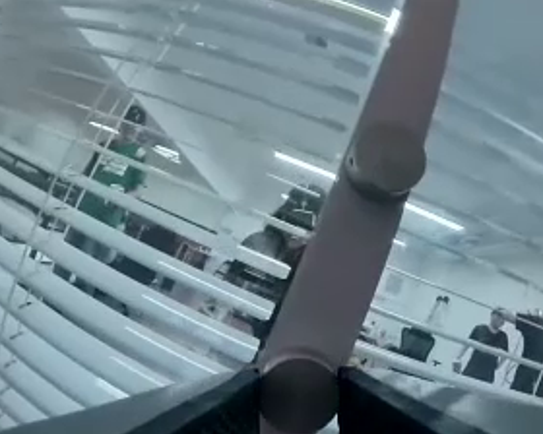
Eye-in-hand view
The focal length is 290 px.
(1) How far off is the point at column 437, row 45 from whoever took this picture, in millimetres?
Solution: 131
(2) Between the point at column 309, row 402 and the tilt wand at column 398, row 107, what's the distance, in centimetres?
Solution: 13.4
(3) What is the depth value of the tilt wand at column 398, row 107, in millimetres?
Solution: 126
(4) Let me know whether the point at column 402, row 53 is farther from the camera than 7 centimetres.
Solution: Yes.
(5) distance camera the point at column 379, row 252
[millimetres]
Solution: 109
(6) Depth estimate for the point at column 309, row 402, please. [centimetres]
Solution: 9.9
